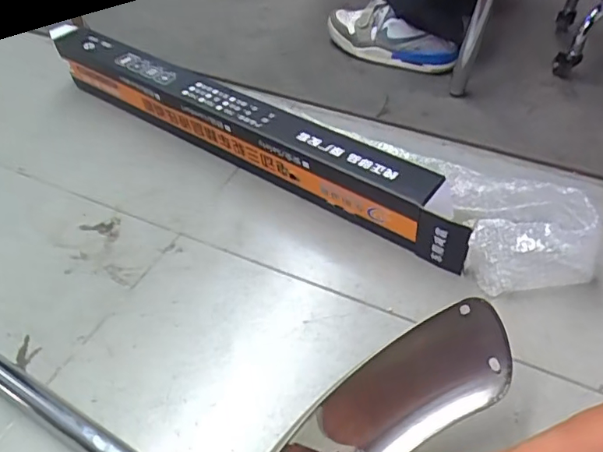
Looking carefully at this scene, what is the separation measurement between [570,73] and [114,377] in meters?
0.988

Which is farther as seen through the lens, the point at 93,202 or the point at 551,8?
the point at 551,8

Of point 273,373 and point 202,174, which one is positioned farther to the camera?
point 202,174

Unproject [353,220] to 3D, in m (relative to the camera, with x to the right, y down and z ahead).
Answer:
(0.076, -0.007, 0.767)

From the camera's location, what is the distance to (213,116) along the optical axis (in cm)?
83.4

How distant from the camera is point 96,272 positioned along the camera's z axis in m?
0.725

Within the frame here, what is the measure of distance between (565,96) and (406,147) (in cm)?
37.4

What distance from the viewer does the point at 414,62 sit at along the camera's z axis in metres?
1.098

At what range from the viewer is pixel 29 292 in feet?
2.299

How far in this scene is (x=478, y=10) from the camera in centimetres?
85.3

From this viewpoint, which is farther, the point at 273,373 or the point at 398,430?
the point at 273,373

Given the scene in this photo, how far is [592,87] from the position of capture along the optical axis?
1042 millimetres

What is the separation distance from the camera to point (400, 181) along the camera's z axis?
68.2 cm

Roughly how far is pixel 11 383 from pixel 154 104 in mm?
515

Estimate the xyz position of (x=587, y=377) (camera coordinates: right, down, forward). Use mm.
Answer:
(320, 170, 589)

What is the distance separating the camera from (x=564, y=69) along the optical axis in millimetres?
1038

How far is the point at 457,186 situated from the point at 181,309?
0.418 m

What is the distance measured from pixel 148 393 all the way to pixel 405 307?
32.3cm

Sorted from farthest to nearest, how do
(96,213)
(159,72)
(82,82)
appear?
1. (82,82)
2. (159,72)
3. (96,213)

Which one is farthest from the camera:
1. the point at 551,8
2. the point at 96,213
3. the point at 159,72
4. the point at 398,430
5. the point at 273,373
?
the point at 551,8

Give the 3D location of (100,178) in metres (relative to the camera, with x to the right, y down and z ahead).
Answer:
(-0.329, -0.079, 0.861)

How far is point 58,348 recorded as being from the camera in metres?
0.638

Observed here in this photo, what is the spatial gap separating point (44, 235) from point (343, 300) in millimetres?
457
